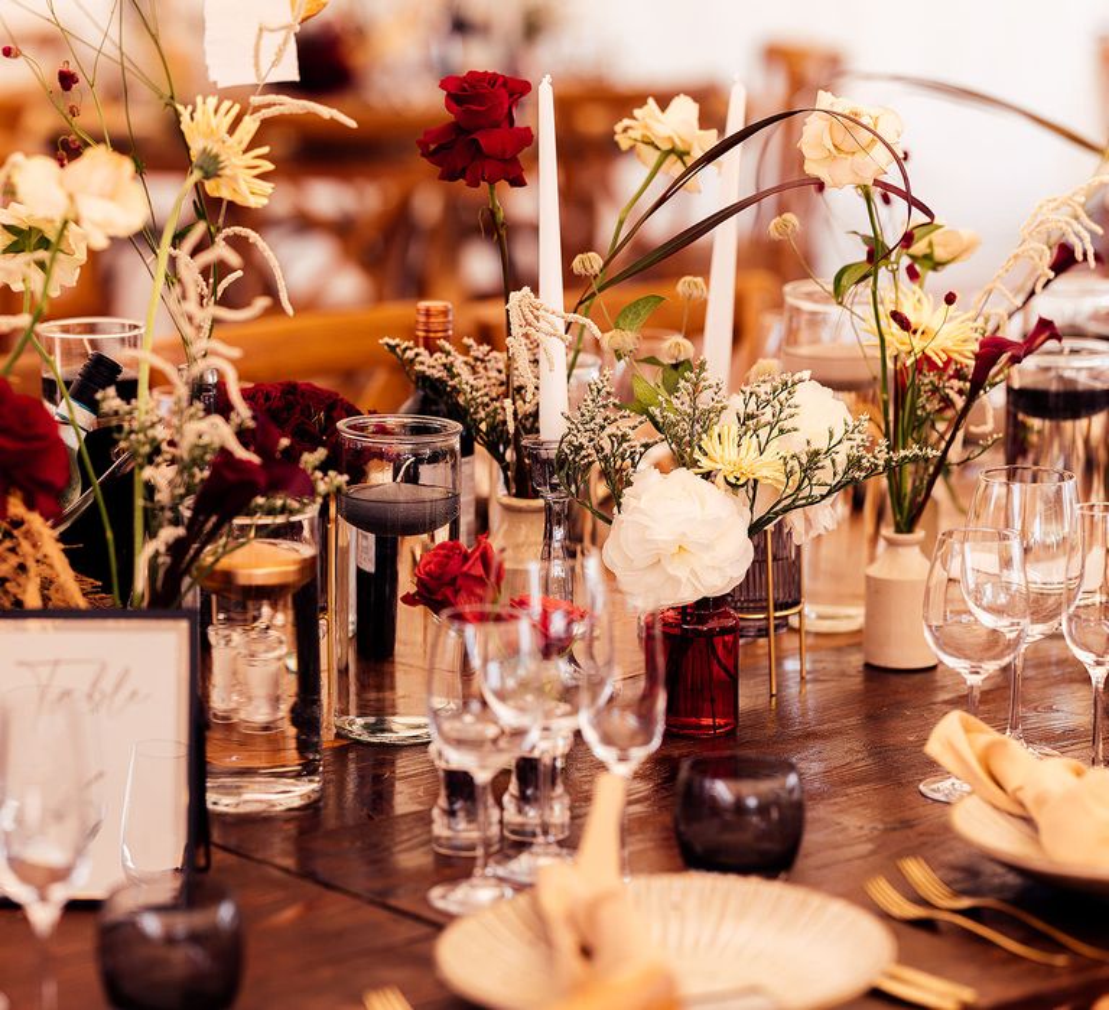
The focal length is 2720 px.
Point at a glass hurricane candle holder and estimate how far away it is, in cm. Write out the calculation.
Pixel: (264, 662)
Edge pixels: (262, 810), (264, 515)
Size in pixels = √((264 − 262)² + (810 − 515)²) = 295 px
Real size ≈ 20.1 cm
Depth = focal length × real size / size in pixels = 2720 × 20.1 / 295 = 185.3 cm
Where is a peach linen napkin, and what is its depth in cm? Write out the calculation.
Pixel: (599, 918)
Edge pixels: (597, 779), (614, 1007)
Size in pixels = √((614 − 597)² + (1007 − 779)²) = 229 px
Real size ≈ 12.9 cm
Depth = focal length × real size / size in pixels = 2720 × 12.9 / 229 = 153.2 cm
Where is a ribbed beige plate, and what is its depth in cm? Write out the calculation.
Pixel: (690, 938)
Edge pixels: (435, 951), (890, 938)
Size in pixels = √((890 − 435)² + (951 − 938)²) = 455 px
Real size ≈ 26.6 cm
Depth = focal length × real size / size in pixels = 2720 × 26.6 / 455 = 159.0 cm
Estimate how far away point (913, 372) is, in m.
2.158
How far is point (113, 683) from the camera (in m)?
1.754
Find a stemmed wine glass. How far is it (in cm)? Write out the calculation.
Pixel: (483, 720)
Edge pixels: (471, 911), (488, 605)
Size in pixels = √((488 − 471)² + (911 − 605)²) = 306 px
Real size ≈ 18.8 cm
Depth = focal length × real size / size in pixels = 2720 × 18.8 / 306 = 167.1 cm
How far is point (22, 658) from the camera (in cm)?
175.4
